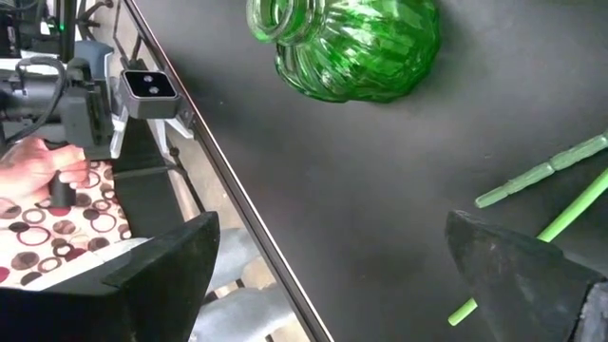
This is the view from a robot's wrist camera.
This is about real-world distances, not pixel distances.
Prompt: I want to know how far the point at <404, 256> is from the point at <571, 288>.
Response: 4.9in

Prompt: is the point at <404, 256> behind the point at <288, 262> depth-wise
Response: no

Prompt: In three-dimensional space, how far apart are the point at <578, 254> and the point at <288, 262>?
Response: 7.3in

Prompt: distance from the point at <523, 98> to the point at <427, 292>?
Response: 4.4in

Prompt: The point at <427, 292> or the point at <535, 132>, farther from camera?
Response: the point at <427, 292>

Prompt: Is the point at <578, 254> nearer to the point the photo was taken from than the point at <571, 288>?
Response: no

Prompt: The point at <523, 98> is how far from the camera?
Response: 5.2in

